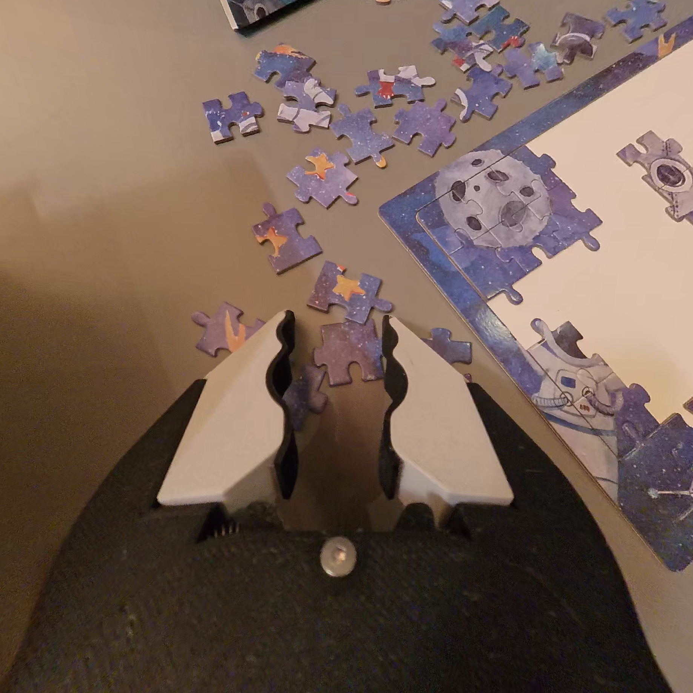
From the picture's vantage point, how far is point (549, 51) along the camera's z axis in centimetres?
19.8

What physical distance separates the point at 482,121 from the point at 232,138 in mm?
151

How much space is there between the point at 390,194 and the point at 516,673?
0.614 feet

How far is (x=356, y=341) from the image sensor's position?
0.15 metres

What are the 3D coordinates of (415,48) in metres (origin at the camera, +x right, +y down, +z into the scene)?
(0.044, -0.193, 0.199)

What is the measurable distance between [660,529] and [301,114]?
11.02 inches

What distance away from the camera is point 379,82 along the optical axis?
0.625ft

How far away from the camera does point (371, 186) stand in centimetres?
17.6

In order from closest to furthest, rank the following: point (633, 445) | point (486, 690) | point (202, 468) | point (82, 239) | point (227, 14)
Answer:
point (486, 690), point (202, 468), point (633, 445), point (82, 239), point (227, 14)

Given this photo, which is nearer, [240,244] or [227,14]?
[240,244]

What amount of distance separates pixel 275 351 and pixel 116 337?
0.334 feet

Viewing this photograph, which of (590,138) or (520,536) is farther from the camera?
(590,138)

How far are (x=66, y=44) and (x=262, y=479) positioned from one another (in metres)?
0.30

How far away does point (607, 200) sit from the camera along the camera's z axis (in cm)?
17.4

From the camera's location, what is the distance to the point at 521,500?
63 millimetres

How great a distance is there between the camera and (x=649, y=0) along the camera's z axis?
209mm

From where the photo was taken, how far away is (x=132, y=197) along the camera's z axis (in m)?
0.17

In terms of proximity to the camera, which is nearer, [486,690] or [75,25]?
[486,690]

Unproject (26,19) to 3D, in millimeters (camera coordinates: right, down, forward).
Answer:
(-210, -215, 199)

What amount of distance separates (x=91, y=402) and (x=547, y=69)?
1.063ft

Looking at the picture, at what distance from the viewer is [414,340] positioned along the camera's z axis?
114mm

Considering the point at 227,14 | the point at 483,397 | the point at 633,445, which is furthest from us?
the point at 227,14

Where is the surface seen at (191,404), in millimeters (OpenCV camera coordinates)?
(-44, 16, 85)
